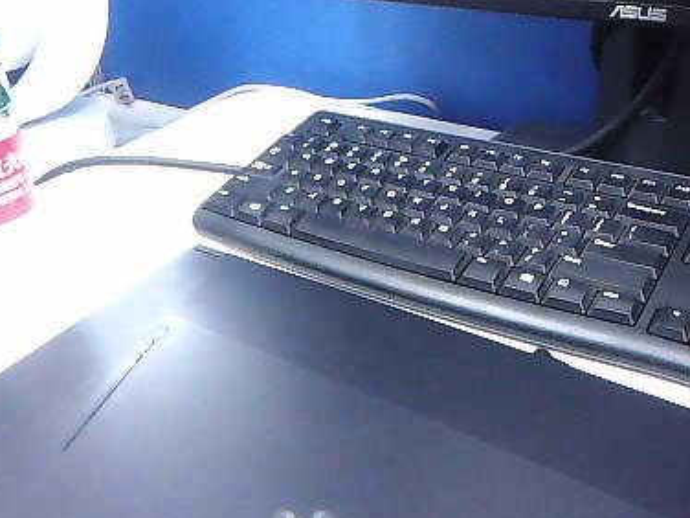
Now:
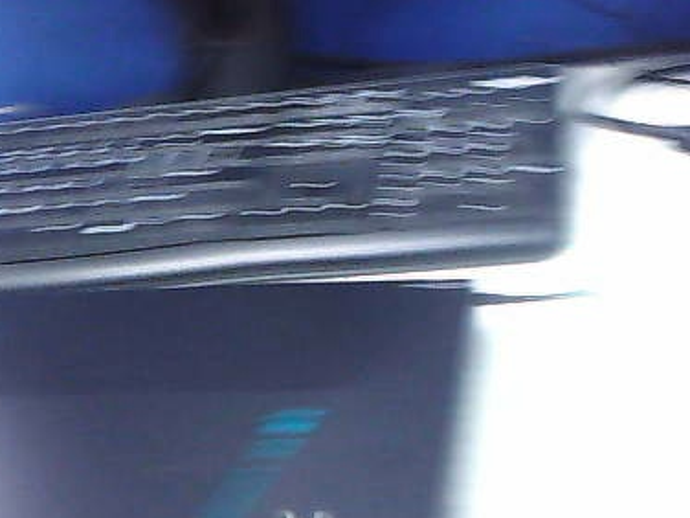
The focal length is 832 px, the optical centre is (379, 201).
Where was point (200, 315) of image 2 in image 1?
[628, 417]
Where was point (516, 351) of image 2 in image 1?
out of view
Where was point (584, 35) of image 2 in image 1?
out of view
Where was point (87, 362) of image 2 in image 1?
[523, 426]
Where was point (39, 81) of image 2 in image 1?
[445, 81]
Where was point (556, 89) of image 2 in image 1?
out of view
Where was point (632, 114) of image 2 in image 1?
out of view
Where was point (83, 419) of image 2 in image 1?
[527, 489]
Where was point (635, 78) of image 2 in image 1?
out of view
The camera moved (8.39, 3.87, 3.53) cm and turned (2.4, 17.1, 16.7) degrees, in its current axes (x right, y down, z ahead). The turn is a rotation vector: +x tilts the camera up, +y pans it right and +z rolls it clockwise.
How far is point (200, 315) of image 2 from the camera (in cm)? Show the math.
Match in image 1: (628, 417)
Lens distortion: small
Without the rotation = (628, 417) rotated by (-2.4, -17.1, -16.7) degrees = (431, 400)
Shift in x = 431 - 200 = 231 px
Pixels from centre = 431 - 379 = 52 px
Depth = (focal length × move right - pixels from centre × move ahead) / shift = (832 × 8.39 - 52 × 3.53) / 231 = (6980.48 - 183.56) / 231 = 6796.92 / 231 = 29.4 cm
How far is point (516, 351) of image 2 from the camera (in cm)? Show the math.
Match in image 1: out of view, so can't triangulate
Estimated depth ≈ 28.2 cm
